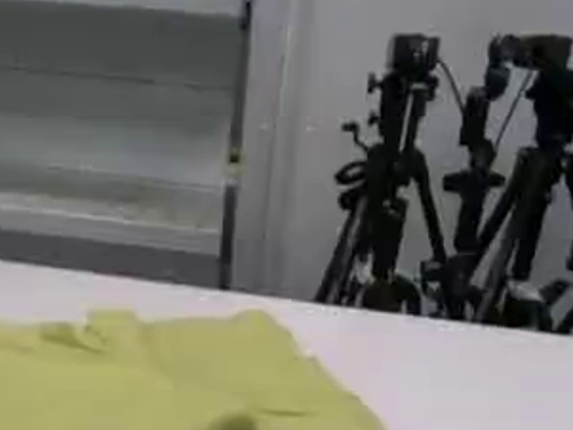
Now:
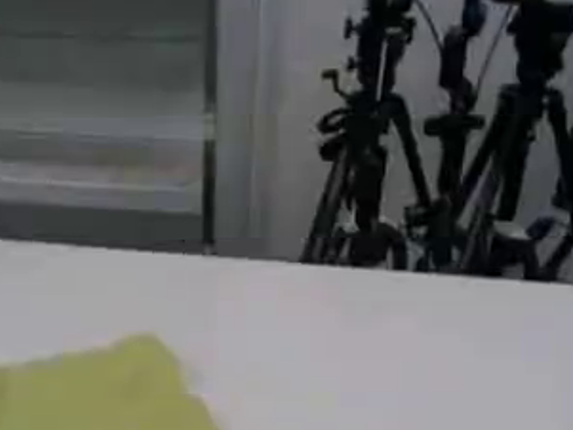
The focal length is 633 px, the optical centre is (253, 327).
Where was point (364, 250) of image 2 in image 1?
[377, 302]
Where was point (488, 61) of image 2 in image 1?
[506, 124]
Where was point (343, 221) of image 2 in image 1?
[358, 271]
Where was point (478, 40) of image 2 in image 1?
[499, 103]
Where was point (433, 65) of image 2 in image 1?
[454, 124]
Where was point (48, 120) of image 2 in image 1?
[69, 157]
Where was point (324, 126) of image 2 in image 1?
[343, 177]
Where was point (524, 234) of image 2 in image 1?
[538, 296]
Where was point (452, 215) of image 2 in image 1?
[466, 272]
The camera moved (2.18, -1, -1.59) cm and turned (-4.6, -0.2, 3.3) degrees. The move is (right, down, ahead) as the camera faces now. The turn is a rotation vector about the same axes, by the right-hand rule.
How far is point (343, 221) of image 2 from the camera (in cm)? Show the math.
Same point in image 1: (358, 271)
Lens distortion: small
Corrected for the turn = (358, 271) rotated by (4.6, 0.2, -3.3) degrees = (357, 213)
Shift in x = 357 - 343 = 14 px
Pixels from centre = 357 - 253 = 104 px
Depth = (focal length · move right - pixels from centre · move ahead) / shift = (633 · 2.18 - 104 · (-1.59)) / 14 = (1379.94 - (-165.36)) / 14 = 1545.3 / 14 = 110.4 cm
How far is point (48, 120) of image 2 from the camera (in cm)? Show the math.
Same point in image 1: (69, 157)
Lens distortion: small
Corrected for the turn = (69, 157) rotated by (4.6, 0.2, -3.3) degrees = (56, 113)
Shift in x = 56 - 48 = 8 px, too small to triangulate
Depth by eye ≈ 139.3 cm
